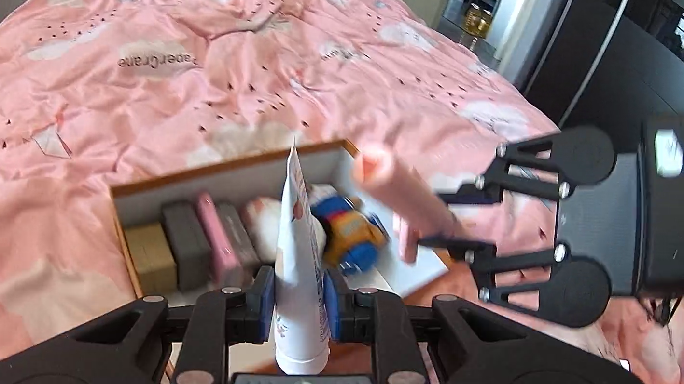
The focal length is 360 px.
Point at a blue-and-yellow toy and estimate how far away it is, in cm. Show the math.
Position in the image: (351, 236)
Edge pixels: (327, 239), (382, 225)
Span in pixels = sqrt((382 - 327)^2 + (239 - 225)^2) = 57 px
Physical span: about 7.2 cm
Depth = focal length * physical span / span in pixels = 360 * 7.2 / 57 = 45.5 cm
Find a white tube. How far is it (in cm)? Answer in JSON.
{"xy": [300, 253], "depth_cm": 12.8}
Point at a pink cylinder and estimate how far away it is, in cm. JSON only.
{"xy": [397, 195], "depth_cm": 20.0}
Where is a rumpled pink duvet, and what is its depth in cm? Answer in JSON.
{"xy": [155, 70], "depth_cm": 64.7}
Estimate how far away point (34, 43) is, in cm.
64.3
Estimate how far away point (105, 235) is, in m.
0.363
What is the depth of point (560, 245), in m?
0.172
